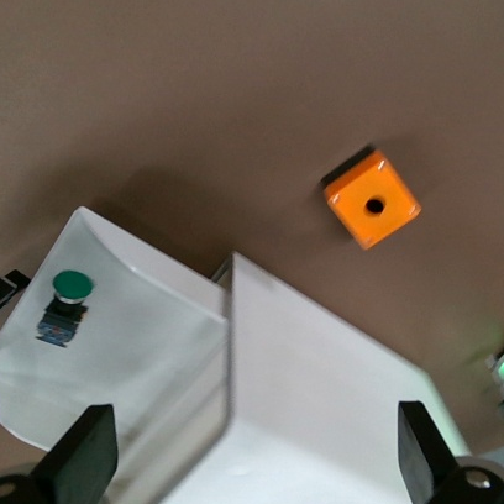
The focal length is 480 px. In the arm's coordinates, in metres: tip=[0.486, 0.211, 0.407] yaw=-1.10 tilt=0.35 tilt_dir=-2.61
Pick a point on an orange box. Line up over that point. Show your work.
Orange box: pixel (367, 194)
Where the gripper would land: (265, 125)
Offset right in the image ~ 0.106 m
Offset up in the image ~ -0.062 m
Image right, in the arm's axes = (cos(yaw), sin(yaw)) = (cos(-1.10), sin(-1.10)) = (0.454, -0.891)
Image up, in the arm's axes = (-sin(yaw), cos(yaw)) = (0.891, 0.454)
Move = offset right * image right + offset up * image up = 0.106 * (0.454, -0.891) + (-0.062) * (0.891, 0.454) = (-0.007, -0.123) m
New position = tip + move = (0.486, 0.211) + (-0.007, -0.123) = (0.479, 0.088) m
Distance to move = sqrt((-0.007)**2 + (-0.123)**2) = 0.123 m
Lined up before the move (within 0.02 m)? 0.123 >= 0.02, so no
